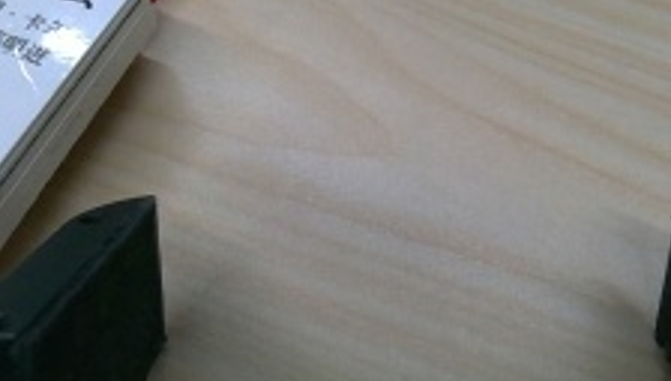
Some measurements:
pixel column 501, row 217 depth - 0.111 metres.
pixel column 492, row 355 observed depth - 0.100 metres.
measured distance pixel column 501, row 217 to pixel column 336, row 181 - 0.029 metres.
